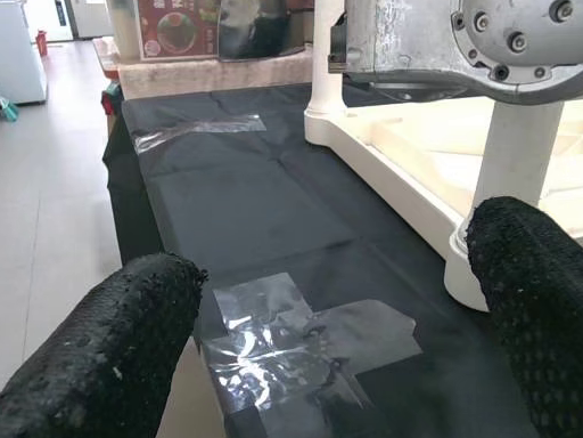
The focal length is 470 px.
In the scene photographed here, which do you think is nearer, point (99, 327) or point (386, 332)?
point (99, 327)

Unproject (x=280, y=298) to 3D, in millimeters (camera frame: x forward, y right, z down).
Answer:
(308, -8, 53)

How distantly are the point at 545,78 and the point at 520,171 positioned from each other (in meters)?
0.115

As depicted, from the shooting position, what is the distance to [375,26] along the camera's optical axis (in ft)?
0.596

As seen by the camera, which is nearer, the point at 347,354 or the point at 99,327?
the point at 99,327

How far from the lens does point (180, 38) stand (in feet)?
3.658

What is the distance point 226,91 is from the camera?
81.5 centimetres

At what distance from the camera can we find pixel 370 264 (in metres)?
0.341

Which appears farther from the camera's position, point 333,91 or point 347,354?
point 333,91

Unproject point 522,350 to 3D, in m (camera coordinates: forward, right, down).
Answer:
(0.075, 0.038, 0.022)

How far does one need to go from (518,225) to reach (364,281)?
24.2cm

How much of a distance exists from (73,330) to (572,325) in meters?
0.072

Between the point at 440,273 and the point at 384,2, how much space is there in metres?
0.206

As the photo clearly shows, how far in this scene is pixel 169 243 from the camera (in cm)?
38.2

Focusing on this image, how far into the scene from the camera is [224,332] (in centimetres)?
28.3

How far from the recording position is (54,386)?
58 mm

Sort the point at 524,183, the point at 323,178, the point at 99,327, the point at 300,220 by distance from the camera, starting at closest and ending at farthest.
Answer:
the point at 99,327 < the point at 524,183 < the point at 300,220 < the point at 323,178

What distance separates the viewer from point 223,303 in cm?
30.7

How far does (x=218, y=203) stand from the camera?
43.3cm

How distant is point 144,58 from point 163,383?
1160mm

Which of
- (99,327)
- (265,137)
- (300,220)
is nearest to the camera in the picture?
(99,327)

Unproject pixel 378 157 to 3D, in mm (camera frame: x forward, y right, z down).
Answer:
(436, 82, -58)

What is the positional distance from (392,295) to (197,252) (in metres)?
0.154
